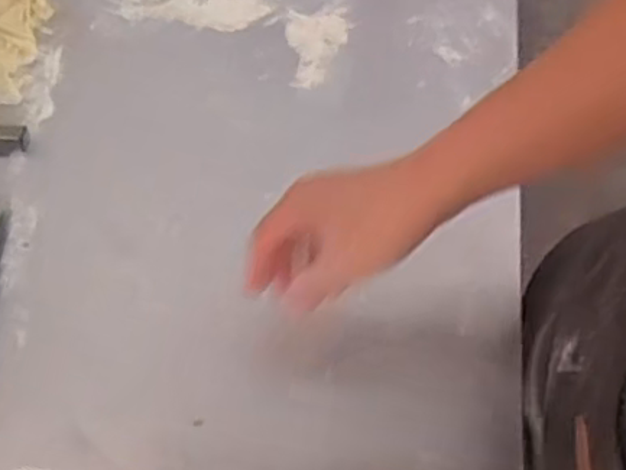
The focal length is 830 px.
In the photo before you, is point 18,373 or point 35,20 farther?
point 35,20

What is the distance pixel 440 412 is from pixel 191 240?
26.7 cm

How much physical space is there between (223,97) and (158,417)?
304 mm

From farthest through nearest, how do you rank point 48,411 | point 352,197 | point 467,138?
1. point 48,411
2. point 352,197
3. point 467,138

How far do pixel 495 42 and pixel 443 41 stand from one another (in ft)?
0.173

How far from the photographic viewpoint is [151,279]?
752mm

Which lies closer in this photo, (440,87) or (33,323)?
(33,323)

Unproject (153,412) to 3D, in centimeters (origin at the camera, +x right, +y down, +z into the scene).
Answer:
(-13.7, 15.1, 71.4)

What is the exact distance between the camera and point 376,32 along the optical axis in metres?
0.846

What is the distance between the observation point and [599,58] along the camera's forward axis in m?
0.426

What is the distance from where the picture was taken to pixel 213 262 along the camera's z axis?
756 mm

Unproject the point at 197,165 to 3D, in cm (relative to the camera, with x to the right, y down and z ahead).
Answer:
(-11.0, -6.6, 77.7)

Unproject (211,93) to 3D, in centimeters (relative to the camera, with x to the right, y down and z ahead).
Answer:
(-10.0, -13.9, 79.7)

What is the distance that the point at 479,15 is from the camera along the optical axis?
85.0 cm

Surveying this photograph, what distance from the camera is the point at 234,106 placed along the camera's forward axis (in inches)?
31.24

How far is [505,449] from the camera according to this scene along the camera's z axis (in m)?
0.706

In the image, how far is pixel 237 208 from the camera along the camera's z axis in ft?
2.523

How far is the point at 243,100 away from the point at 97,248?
199mm

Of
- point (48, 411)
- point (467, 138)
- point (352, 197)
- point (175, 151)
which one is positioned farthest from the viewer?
point (175, 151)

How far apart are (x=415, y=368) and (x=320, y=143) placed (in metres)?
0.228

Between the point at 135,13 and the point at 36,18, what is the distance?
0.334 ft

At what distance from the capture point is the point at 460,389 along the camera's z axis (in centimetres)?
72.2

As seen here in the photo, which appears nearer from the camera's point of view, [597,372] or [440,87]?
[597,372]
